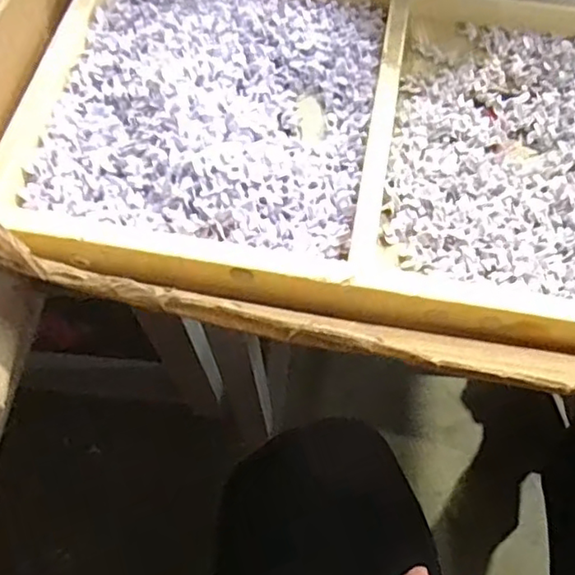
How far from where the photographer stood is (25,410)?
95.1 centimetres

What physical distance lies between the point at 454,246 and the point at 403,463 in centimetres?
78.1

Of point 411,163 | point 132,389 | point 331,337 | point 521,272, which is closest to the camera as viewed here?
point 331,337

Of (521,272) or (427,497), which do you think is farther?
(427,497)

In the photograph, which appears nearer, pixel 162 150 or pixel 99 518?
pixel 162 150

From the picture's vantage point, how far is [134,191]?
11.10 inches

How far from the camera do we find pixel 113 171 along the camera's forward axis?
28.8 cm

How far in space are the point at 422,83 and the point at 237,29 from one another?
0.319ft

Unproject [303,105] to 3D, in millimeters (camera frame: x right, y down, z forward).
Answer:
(9, -92, 323)

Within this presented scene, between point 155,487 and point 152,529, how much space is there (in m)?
0.062

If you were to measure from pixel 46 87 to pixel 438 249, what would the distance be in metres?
0.198

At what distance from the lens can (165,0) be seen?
1.113ft

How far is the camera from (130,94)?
30.2 cm

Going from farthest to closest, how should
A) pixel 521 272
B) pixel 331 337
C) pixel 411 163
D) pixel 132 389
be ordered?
pixel 132 389 > pixel 411 163 > pixel 521 272 > pixel 331 337

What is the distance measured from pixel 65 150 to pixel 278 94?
10.4cm

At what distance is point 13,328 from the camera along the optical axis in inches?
11.06

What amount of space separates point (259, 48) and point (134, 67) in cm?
6.1

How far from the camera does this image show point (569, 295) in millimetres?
265

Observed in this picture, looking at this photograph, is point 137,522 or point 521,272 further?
point 137,522

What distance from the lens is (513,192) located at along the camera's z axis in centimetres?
28.9

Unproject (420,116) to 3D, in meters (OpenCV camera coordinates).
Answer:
(0.067, -0.085, 0.311)

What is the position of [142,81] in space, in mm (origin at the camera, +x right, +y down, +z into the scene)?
(-65, -94, 297)

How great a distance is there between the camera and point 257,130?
0.299 metres
